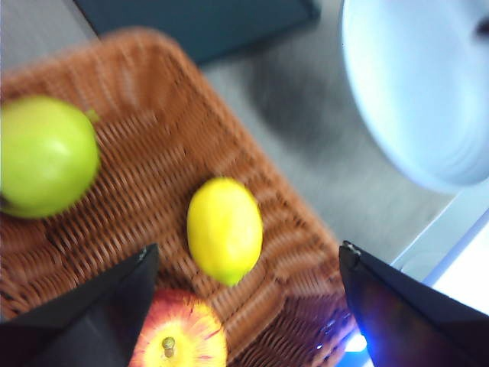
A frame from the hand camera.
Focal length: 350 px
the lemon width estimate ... 6 cm
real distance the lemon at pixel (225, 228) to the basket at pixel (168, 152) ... 11 cm
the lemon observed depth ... 24 cm
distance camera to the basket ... 31 cm
